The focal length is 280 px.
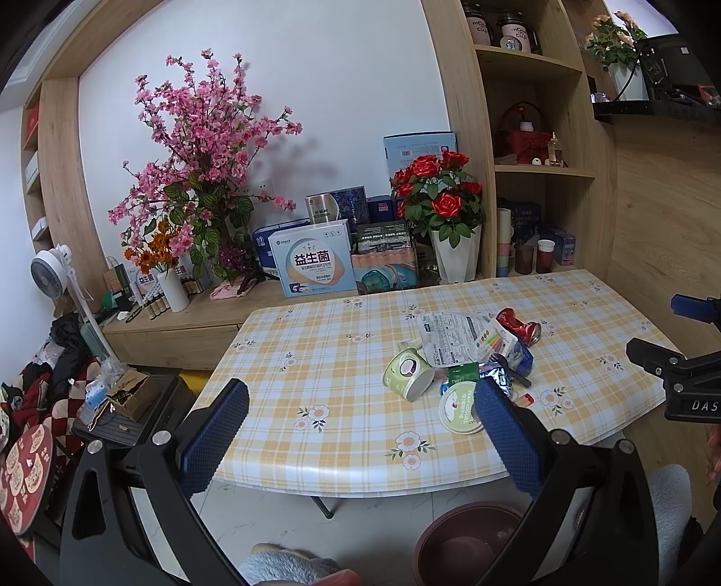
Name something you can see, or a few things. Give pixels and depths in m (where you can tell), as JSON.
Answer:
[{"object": "brown bin", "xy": [469, 541]}, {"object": "round green yoghurt lid", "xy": [460, 408], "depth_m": 0.391}, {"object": "cardboard box", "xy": [131, 392], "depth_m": 0.726}, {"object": "white printed wrapper", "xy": [451, 336], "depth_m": 0.484}, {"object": "low wooden cabinet", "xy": [189, 320], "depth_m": 1.002}, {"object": "tipped green paper cup", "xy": [408, 374], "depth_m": 0.438}]

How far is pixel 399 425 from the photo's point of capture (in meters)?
0.426

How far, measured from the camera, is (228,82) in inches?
32.55

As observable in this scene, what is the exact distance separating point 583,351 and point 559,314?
0.155 meters

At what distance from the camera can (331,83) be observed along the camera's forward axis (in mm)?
858

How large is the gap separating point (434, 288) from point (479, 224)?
254 mm

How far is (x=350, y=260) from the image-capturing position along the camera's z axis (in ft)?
3.005

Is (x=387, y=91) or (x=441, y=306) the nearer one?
(x=441, y=306)

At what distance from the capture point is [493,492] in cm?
63.4

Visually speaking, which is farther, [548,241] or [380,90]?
[380,90]

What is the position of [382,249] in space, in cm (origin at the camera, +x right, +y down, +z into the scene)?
(7.6, -15.5, 85.7)

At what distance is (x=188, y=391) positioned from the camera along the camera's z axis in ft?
3.282

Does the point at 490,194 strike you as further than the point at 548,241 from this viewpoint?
No

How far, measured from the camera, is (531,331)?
1.603 feet

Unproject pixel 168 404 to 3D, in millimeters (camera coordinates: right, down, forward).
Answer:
(-746, 410, 843)

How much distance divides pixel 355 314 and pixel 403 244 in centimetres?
30.7

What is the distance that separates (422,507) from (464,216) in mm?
899

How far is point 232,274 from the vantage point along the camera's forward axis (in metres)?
1.135
